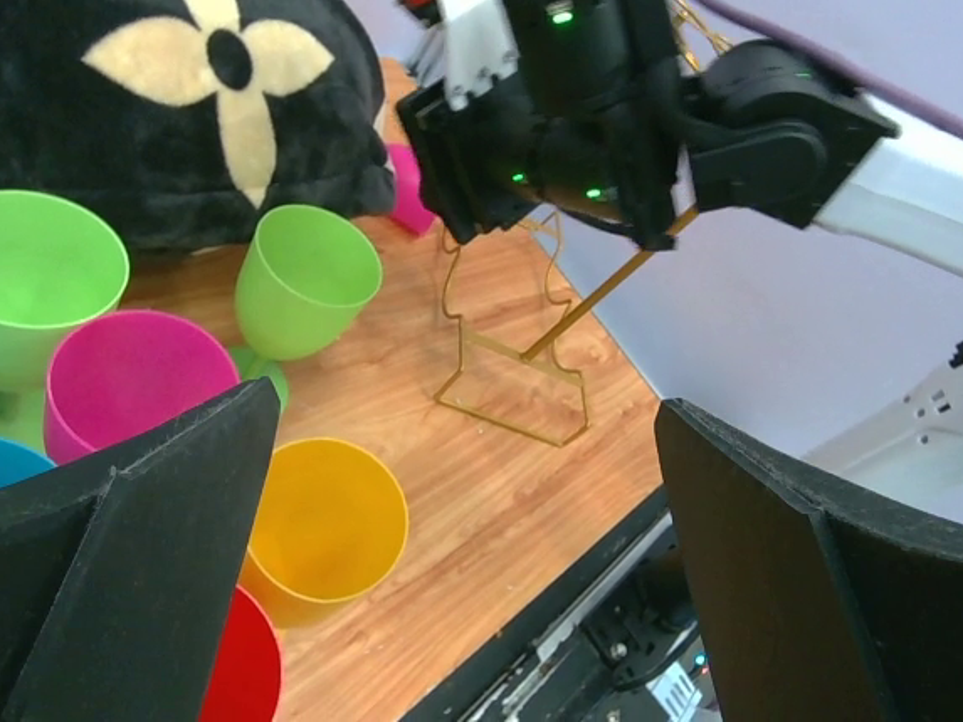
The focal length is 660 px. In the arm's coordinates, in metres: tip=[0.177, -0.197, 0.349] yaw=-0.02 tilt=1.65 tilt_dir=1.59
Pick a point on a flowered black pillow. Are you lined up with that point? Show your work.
Flowered black pillow: pixel (163, 71)
Spot straight below the gripper: below the picture
Error right in the picture ≈ -0.135 m
Error up in the picture ≈ 0.282 m
Picture right, in the arm's axes = (cos(yaw), sin(yaw)) = (cos(-0.02), sin(-0.02)) = (1.000, -0.020)
Picture up, in the arm's axes = (-sin(yaw), cos(yaw)) = (0.020, 1.000)
Move = error right * picture right + error up * picture up = -0.135 * (1.000, -0.020) + 0.282 * (0.020, 1.000) = (-0.129, 0.285) m
Target = tip + move = (0.177, -0.197) + (-0.129, 0.285) = (0.048, 0.088) m
Distance to move = sqrt((-0.129)^2 + 0.285^2) = 0.313 m
Lined up (within 0.02 m)? 0.313 >= 0.02, so no
